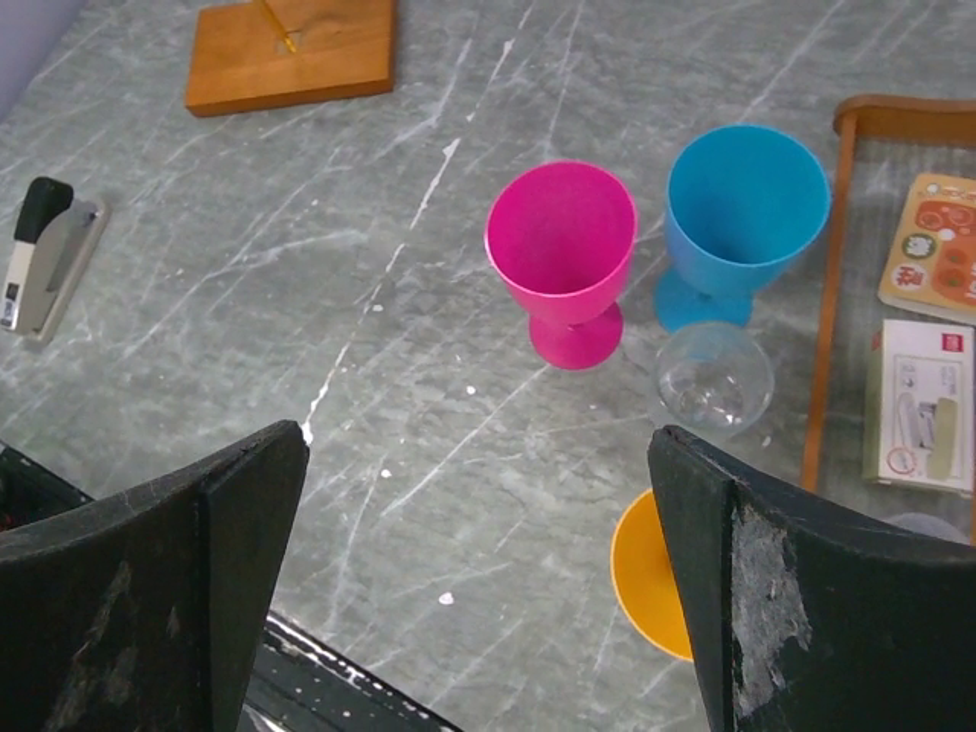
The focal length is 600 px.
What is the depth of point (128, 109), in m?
0.63
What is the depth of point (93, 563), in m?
0.07
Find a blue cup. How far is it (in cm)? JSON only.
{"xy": [748, 206], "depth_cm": 37.6}
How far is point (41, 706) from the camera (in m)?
0.07
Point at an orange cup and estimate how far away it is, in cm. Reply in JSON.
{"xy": [648, 572], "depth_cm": 34.3}
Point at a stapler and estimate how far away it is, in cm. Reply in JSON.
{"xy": [38, 252], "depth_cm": 54.3}
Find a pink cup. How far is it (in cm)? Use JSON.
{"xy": [561, 244], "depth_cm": 39.1}
